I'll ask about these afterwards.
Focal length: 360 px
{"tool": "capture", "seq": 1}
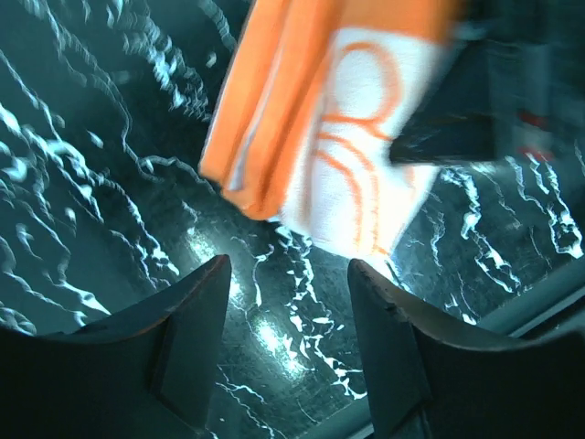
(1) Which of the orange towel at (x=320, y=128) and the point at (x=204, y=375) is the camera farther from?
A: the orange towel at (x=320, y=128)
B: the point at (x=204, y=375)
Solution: A
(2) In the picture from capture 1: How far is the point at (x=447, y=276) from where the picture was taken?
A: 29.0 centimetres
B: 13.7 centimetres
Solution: A
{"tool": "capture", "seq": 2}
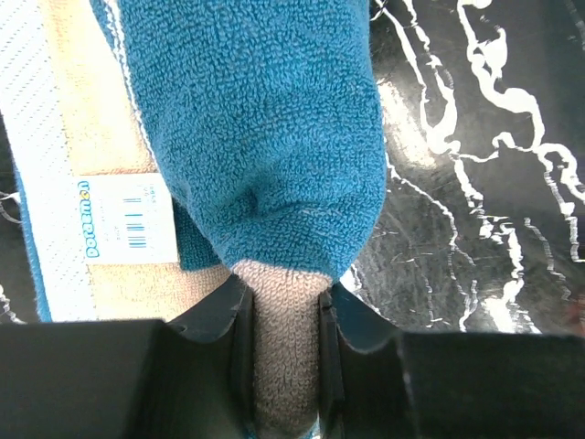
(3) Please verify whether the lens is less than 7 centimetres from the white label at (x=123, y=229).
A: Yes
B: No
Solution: B
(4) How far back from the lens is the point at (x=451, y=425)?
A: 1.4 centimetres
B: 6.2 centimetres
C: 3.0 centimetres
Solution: C
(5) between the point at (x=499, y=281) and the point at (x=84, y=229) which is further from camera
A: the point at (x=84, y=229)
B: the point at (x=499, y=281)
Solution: B
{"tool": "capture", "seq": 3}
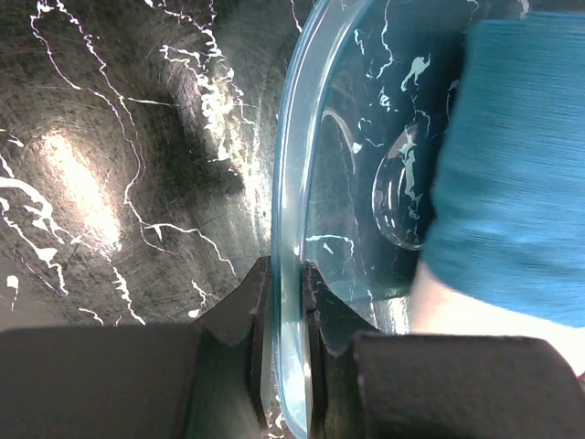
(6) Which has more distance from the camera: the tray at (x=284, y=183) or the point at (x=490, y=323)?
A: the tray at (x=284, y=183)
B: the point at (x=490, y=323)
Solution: B
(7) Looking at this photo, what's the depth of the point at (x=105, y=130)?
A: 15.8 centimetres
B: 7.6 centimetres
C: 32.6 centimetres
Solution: A
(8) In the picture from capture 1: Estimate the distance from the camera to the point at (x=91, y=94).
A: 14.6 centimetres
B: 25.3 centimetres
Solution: B
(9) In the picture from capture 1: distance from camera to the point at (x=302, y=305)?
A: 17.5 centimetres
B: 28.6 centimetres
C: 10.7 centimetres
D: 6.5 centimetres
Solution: B
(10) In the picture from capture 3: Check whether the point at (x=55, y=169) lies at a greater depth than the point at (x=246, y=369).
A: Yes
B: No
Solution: A
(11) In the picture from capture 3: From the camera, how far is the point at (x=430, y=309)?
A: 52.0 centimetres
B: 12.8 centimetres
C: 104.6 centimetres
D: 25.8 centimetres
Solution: D
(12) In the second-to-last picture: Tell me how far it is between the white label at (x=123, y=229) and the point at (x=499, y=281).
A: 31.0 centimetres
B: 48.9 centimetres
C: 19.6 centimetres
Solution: C
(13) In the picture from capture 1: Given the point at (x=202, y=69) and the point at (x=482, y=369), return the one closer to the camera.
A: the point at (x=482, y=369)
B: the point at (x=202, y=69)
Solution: A
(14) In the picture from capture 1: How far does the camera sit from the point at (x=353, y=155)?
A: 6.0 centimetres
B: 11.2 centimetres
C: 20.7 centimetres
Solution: C
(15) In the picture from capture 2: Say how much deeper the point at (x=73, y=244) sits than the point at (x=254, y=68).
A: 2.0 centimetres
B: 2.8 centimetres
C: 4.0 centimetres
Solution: C
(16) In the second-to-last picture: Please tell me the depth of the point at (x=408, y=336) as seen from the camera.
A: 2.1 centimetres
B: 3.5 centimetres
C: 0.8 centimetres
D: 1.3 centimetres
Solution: B
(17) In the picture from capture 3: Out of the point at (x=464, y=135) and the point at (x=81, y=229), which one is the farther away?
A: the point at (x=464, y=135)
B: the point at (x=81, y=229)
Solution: A
